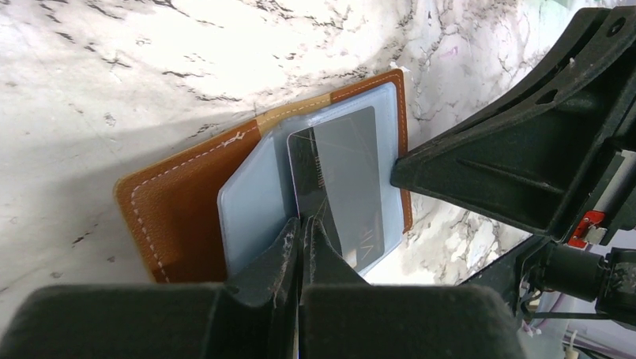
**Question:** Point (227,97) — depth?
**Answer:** 13.1 centimetres

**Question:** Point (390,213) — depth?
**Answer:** 19.4 centimetres

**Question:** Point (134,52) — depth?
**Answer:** 10.8 centimetres

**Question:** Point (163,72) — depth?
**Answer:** 11.5 centimetres

